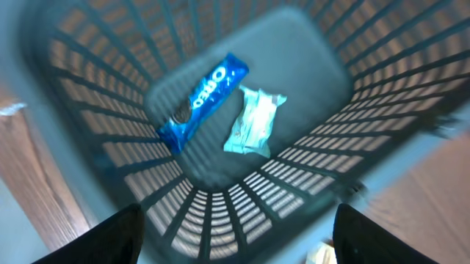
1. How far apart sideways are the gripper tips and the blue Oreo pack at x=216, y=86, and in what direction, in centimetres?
left 3.4 centimeters
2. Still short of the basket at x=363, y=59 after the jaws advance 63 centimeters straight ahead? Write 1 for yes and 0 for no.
0
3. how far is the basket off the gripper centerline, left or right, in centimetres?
right 21.7 centimeters
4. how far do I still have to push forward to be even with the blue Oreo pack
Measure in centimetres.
32.5 centimeters
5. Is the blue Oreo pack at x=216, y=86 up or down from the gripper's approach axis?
down
